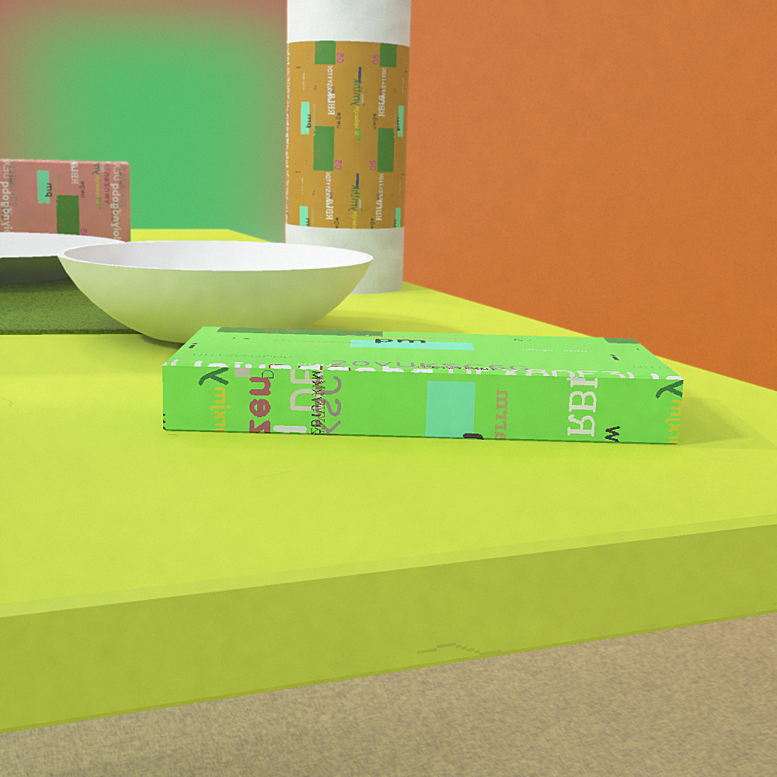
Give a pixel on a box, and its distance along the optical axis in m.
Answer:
(421, 386), 0.368 m

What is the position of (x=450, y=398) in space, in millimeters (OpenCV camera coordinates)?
(19, 3, 369)

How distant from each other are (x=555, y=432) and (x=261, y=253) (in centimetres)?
27.7

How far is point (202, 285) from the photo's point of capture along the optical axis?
1.565 ft

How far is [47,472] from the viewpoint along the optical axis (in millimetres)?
323

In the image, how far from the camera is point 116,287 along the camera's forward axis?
19.21 inches

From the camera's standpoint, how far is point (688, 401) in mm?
438

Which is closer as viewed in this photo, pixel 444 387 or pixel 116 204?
pixel 444 387

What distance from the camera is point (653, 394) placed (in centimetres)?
36.8

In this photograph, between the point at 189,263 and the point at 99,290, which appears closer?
the point at 99,290

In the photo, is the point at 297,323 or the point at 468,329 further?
the point at 468,329

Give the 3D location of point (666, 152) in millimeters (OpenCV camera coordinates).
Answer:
(911, -774, 3852)

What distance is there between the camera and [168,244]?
23.64 inches

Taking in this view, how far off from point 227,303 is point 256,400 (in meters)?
0.125

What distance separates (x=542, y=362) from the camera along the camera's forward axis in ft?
1.265

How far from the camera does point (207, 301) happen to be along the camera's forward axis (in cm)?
48.3

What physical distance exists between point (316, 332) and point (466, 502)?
0.144m

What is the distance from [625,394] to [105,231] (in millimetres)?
616
